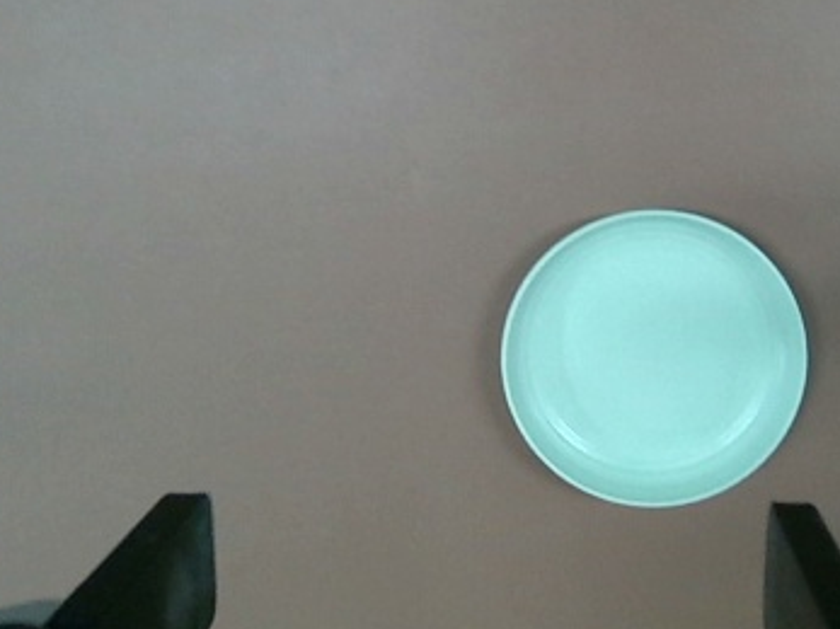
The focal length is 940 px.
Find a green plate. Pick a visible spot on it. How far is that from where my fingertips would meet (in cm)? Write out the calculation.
Where the fingertips would meet: at (493, 548), depth ≈ 16.4 cm
Green plate: at (654, 339), depth ≈ 63.3 cm
Forward = object depth − fingertip depth = 63.3 − 16.4 = 46.9 cm
Right of the fingertips ≈ 7.9 cm
Down from the fingertips ≈ 3.6 cm
Straight-line distance = √(forward² + right² + down²) = √(46.9² + 7.9² + 3.6²) = 47.7 cm
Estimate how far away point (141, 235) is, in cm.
63.8
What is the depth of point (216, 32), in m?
0.623
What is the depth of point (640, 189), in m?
0.628
